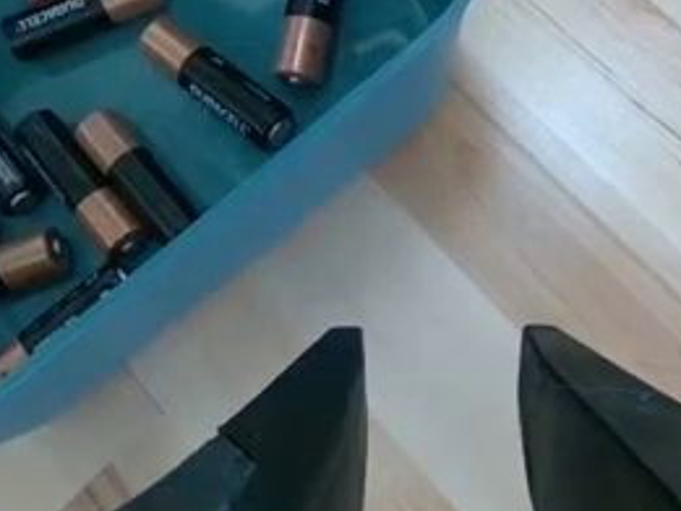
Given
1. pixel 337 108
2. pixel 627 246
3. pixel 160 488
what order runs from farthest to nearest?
pixel 627 246 → pixel 337 108 → pixel 160 488

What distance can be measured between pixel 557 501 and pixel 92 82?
0.206 meters

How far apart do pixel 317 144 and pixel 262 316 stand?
86mm

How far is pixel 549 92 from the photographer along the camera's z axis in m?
0.228

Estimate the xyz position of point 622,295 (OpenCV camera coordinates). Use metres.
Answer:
(0.072, 0.010, 0.218)

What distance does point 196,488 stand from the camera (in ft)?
0.218

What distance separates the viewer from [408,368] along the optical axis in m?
0.227

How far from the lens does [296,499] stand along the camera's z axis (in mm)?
65

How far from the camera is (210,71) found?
23.4 centimetres

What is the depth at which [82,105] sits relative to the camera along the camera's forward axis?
253 millimetres

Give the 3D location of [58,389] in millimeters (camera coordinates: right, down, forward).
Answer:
(-67, 32, 205)

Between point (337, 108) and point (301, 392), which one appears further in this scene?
point (337, 108)

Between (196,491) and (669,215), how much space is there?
181mm

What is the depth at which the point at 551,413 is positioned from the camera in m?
0.089

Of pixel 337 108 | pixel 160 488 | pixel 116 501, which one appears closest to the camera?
pixel 160 488

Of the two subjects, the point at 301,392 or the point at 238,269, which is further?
the point at 238,269

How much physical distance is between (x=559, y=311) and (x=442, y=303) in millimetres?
31

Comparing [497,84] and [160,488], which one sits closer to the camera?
[160,488]

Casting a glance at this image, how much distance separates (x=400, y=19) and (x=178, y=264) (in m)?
0.106

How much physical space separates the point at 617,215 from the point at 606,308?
0.025 meters

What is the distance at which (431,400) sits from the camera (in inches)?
8.86

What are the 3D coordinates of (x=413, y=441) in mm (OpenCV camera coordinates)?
(19, 49, 225)

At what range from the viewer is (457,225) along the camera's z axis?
9.02 inches
